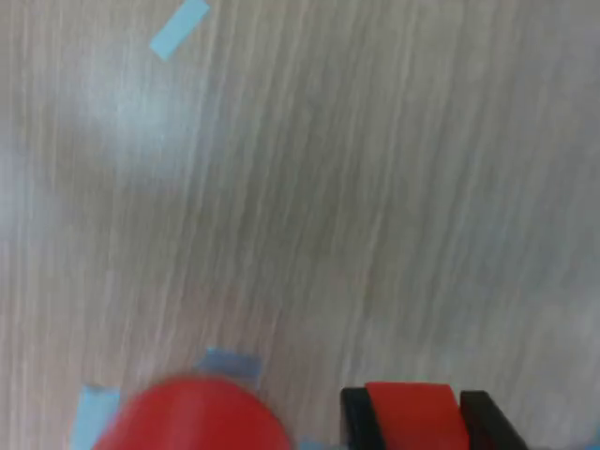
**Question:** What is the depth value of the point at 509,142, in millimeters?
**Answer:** About 202 millimeters.

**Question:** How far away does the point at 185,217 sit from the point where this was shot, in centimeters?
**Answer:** Roughly 21.1 centimeters.

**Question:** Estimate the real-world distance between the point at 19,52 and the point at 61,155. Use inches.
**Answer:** Somewhere around 1.4 inches.

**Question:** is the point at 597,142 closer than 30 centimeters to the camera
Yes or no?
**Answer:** Yes

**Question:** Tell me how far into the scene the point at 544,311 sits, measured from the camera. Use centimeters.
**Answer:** It's 22.3 centimeters away.

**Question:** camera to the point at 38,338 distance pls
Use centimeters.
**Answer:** Close to 22.7 centimeters.

